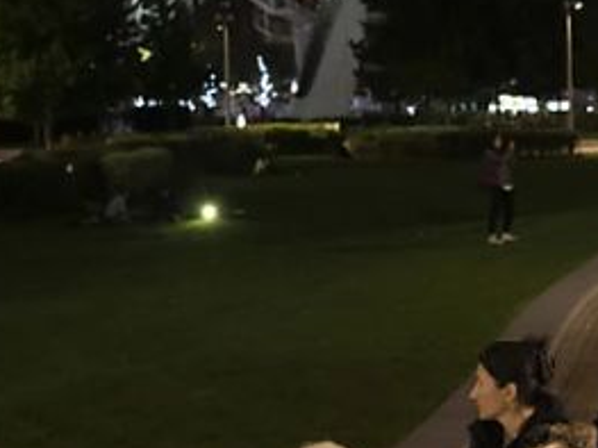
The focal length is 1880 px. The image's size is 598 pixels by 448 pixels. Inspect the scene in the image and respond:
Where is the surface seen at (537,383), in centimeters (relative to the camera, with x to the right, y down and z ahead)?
(85, 57, 667)

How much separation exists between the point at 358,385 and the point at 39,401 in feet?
9.17

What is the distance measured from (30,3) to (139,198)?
26.5 m

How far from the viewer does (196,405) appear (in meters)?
16.4

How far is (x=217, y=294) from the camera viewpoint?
2530 cm

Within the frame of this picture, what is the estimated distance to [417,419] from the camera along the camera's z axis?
1555cm

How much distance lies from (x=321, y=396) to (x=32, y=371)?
3.48m

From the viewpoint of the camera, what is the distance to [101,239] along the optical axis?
36012mm

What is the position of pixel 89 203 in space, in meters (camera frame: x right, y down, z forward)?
(-4.39, -0.43, 40.87)

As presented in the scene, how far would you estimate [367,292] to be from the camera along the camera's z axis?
80.5ft

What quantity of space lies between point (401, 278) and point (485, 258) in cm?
289

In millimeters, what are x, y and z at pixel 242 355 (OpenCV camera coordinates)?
(-563, 1333, 19252)

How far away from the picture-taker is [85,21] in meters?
67.1

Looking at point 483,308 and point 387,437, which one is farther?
point 483,308

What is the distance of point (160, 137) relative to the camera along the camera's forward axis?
180ft

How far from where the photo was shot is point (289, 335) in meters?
20.6

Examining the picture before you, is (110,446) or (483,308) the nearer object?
(110,446)

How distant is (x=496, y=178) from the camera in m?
30.3

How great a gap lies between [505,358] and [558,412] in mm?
325

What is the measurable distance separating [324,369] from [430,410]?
7.83 ft
